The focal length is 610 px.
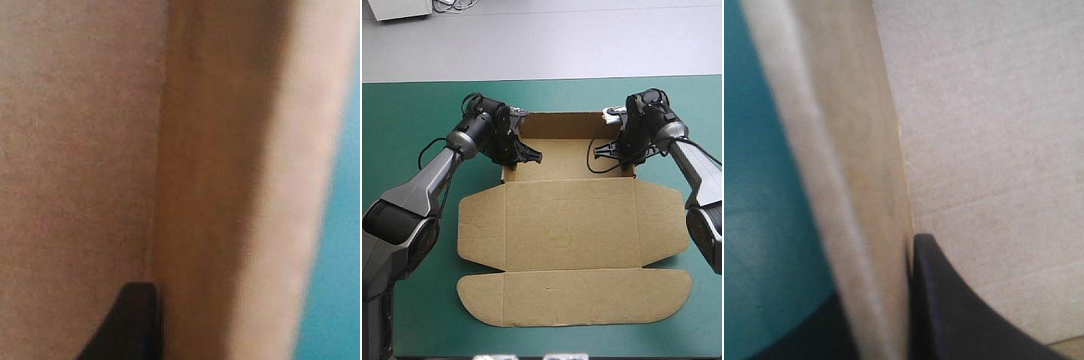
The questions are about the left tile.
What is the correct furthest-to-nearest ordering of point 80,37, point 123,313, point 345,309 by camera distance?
1. point 345,309
2. point 80,37
3. point 123,313

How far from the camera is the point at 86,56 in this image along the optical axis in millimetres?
136

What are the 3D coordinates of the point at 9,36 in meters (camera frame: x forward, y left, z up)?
(0.134, 0.038, 0.032)

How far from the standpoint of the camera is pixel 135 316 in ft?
0.337

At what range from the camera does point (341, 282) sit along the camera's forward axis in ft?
0.511

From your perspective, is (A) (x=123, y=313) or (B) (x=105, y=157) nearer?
(A) (x=123, y=313)

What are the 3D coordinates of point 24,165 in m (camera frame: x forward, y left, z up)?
(0.142, 0.036, 0.003)

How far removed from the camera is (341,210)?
5.93 inches

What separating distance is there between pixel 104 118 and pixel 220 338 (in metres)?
0.091

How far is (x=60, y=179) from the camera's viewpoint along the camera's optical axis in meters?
0.144

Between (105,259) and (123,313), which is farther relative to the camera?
(105,259)

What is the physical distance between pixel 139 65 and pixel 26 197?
0.041 meters

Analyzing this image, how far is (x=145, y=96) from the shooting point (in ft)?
0.458

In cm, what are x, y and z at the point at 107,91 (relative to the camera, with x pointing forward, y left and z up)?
(13.9, 1.7, 2.0)

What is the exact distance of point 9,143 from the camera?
0.141 meters

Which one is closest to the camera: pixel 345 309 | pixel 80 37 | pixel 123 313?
pixel 123 313

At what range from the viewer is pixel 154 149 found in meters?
0.143

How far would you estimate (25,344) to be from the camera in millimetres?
155

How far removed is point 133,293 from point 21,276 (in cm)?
4.8

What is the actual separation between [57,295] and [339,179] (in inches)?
2.93

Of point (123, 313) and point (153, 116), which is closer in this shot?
point (123, 313)

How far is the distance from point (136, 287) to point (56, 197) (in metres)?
0.039

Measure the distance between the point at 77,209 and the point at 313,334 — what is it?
6.8 centimetres
